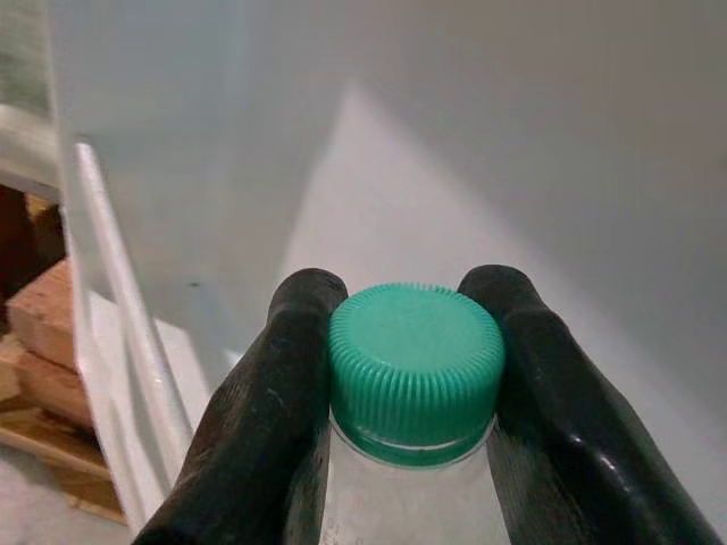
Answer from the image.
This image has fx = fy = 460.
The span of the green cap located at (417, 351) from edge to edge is 2.6 cm.
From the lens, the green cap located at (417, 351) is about 7.0 cm away.
